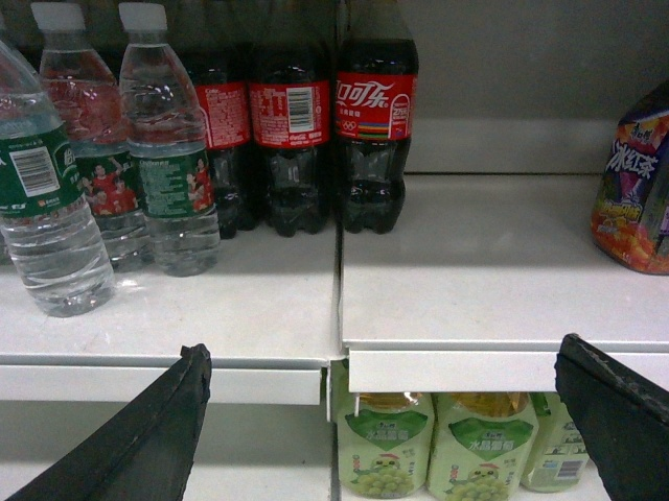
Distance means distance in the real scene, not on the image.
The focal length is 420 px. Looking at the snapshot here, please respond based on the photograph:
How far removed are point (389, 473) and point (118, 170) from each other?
0.39 metres

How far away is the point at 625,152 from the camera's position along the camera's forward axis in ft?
1.20

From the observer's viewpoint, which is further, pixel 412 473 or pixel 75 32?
pixel 412 473

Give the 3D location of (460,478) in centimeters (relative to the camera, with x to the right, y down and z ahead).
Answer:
(12.1, 22.5, 42.5)

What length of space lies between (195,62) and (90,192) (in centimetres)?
14.6

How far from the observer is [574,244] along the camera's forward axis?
43.0 cm

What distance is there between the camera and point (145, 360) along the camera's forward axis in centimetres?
30.3

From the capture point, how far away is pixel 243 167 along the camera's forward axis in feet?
1.38

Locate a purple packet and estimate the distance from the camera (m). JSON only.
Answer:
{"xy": [632, 188], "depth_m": 0.362}

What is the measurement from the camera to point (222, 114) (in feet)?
1.27

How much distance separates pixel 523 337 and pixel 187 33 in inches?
15.30

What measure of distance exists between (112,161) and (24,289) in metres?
0.14

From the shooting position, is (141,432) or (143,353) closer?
(141,432)

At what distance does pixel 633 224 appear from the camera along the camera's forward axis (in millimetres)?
368

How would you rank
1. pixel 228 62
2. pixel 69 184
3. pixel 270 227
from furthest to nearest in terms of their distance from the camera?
pixel 270 227, pixel 228 62, pixel 69 184

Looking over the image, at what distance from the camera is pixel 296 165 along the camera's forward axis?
411 millimetres

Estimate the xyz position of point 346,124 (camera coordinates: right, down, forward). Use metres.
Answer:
(0.004, -0.128, 0.395)

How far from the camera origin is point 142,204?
0.36m
